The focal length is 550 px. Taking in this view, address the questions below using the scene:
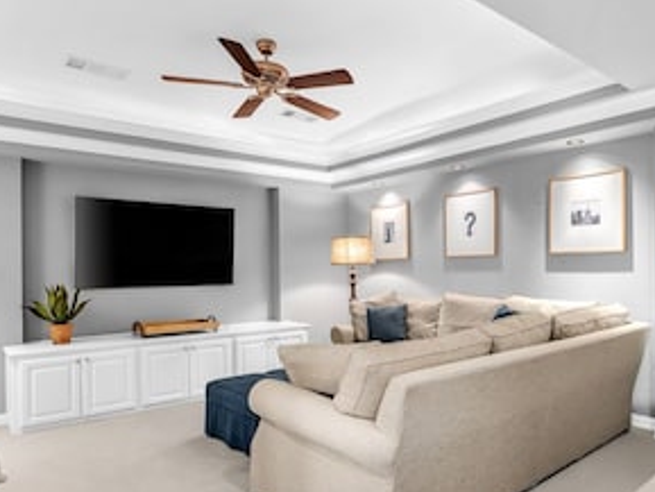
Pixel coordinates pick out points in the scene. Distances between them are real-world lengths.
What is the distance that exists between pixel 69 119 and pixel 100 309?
5.78 feet

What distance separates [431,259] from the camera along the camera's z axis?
5.82m

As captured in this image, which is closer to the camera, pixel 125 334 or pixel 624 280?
pixel 624 280

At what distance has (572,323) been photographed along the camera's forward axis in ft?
10.3

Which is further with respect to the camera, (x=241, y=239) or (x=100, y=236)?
(x=241, y=239)

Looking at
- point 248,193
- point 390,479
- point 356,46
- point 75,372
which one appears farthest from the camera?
point 248,193

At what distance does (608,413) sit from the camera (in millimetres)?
3419

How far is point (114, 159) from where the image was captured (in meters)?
5.07

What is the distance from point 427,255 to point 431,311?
892mm

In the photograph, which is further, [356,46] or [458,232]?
[458,232]

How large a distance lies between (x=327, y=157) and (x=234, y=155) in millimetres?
1146

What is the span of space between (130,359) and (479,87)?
3.65m

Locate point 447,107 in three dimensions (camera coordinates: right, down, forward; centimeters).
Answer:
(108, -119, 471)

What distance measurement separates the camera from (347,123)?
531 cm

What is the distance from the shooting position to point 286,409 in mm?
2542

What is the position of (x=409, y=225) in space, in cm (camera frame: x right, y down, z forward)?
(97, -22, 612)

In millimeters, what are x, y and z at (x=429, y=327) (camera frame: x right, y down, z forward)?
(1012, 789, 5102)

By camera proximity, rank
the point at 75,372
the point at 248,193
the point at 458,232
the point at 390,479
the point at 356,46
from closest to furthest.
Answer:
the point at 390,479 < the point at 356,46 < the point at 75,372 < the point at 458,232 < the point at 248,193

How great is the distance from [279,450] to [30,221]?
3.63m

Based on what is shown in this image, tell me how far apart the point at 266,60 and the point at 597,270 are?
9.94 ft

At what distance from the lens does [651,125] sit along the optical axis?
368 centimetres

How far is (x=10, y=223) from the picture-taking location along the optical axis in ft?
16.1

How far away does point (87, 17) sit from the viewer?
10.8 ft
